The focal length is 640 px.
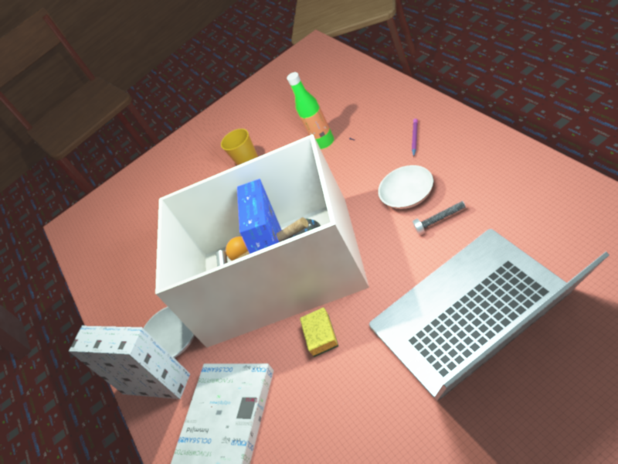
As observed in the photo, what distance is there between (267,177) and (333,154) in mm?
288

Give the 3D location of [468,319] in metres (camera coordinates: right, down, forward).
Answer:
(0.310, 0.169, 1.238)

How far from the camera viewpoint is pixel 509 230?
1.354 metres

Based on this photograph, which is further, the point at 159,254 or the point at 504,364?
the point at 159,254

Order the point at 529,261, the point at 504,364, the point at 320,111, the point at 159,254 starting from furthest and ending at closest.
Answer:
the point at 320,111
the point at 159,254
the point at 529,261
the point at 504,364

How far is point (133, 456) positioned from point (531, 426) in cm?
150.9

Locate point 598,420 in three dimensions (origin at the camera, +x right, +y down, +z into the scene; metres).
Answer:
(0.474, 0.308, 1.042)

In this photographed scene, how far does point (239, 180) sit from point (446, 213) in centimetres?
48.8

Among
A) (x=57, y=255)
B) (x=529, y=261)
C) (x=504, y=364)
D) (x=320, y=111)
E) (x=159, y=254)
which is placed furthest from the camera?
(x=57, y=255)

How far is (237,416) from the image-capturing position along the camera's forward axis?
1276 mm

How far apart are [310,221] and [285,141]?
1.470 ft

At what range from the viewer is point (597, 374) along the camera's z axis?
42.89 inches

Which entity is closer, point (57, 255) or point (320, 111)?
point (320, 111)

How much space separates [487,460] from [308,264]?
0.501 m

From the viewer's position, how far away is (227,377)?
1.349 m

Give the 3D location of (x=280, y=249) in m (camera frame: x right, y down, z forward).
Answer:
(-0.058, 0.035, 1.273)

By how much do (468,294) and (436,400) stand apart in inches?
9.05

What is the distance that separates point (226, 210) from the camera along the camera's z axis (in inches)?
61.90

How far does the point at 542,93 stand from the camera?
8.286 feet

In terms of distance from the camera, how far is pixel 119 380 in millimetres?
1396

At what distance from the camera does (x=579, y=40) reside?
104.17 inches

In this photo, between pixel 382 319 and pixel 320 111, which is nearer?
pixel 382 319

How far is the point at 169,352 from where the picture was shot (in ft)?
4.894
